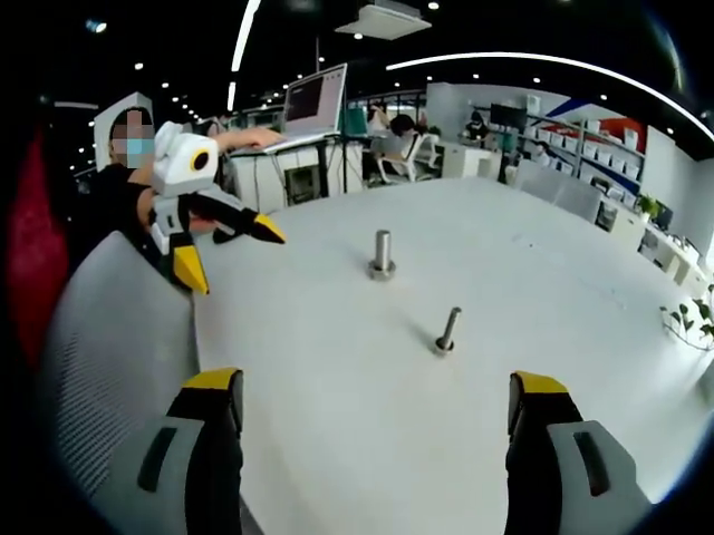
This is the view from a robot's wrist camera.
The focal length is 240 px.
Measured from the camera, the spot at pixel <242, 236> is 45 cm away.
From the camera's viewpoint, the closer of the spot at pixel <249, 308> and the spot at pixel <334, 358> is the spot at pixel <334, 358>.
Comparing the spot at pixel <306, 172> with the spot at pixel <338, 356>, the nearer to the camera is the spot at pixel <338, 356>.
